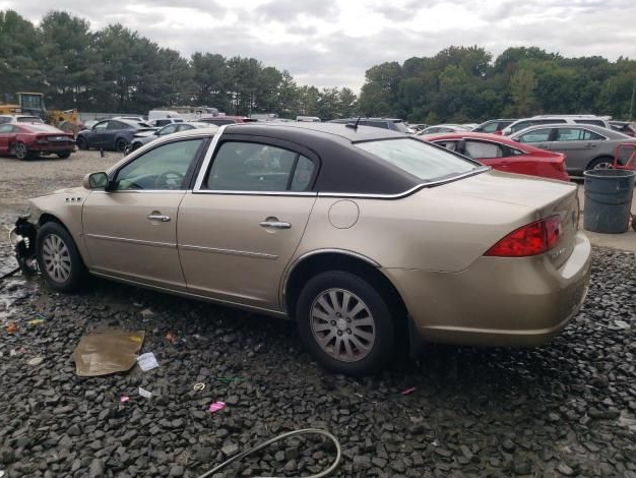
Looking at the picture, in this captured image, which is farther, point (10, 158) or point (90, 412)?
point (10, 158)

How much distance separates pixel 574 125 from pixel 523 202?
1207cm

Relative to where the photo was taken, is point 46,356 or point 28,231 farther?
point 28,231

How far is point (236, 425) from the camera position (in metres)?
2.99

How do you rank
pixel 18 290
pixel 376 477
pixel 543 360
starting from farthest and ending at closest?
pixel 18 290, pixel 543 360, pixel 376 477

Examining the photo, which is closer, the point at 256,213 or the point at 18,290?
the point at 256,213

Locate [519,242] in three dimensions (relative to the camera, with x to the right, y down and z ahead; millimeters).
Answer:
(1079, 19, 2903)

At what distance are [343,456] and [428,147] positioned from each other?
8.38 feet

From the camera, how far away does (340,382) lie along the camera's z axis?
3.44m

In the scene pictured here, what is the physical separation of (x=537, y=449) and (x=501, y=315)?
691 mm

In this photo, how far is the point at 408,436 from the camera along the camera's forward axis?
114 inches

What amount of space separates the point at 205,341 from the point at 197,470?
4.91ft

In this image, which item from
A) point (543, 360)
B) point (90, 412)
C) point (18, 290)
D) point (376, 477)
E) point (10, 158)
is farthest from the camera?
point (10, 158)

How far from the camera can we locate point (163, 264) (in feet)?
13.8

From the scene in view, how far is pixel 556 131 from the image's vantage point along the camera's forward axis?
1365 centimetres

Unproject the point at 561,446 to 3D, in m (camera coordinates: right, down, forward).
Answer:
(1.25, 1.07, 2.79)

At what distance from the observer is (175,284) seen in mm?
4203

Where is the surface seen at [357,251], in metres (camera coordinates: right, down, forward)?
(0.23, 0.08, 3.22)

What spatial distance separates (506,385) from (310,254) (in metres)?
1.47

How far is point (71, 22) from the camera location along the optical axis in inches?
2466

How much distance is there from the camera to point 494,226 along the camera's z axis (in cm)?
292

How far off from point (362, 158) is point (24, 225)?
12.7 feet

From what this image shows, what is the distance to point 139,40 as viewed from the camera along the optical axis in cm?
7166
